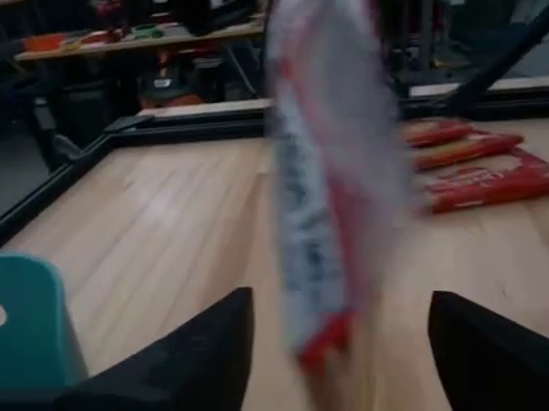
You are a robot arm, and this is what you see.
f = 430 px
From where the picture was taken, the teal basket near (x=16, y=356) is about 23.1 centimeters away.
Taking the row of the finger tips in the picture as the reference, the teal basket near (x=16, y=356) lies below it.
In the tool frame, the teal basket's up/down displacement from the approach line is 8.5 centimeters down.
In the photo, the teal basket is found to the left of the gripper.
